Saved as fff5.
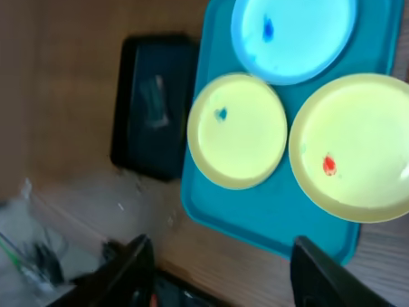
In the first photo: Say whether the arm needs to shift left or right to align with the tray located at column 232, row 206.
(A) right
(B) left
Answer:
A
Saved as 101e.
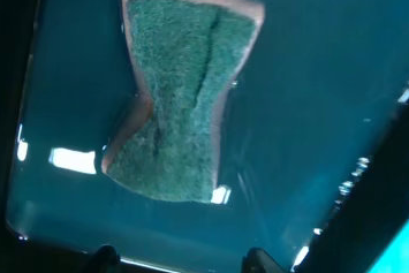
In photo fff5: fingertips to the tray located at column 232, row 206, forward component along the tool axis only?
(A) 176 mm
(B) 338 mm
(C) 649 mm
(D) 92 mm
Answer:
B
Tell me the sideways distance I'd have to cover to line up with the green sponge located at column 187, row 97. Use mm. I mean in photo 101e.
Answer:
2 mm to the right
